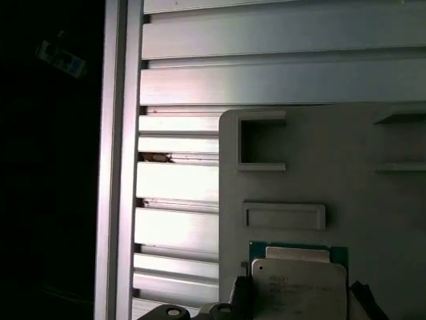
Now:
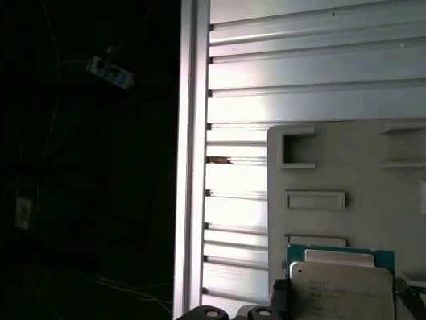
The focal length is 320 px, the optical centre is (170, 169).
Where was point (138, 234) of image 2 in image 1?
hidden
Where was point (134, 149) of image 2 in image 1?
hidden
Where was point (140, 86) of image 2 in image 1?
hidden
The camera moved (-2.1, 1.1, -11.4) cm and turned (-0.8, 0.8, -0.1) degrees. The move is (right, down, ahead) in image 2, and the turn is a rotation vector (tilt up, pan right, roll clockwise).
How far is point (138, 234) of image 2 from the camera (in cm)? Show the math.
Same point in image 1: hidden, so can't triangulate
Depth ≈ 127.5 cm
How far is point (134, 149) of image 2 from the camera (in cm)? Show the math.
Same point in image 1: hidden, so can't triangulate
Depth ≈ 127.9 cm
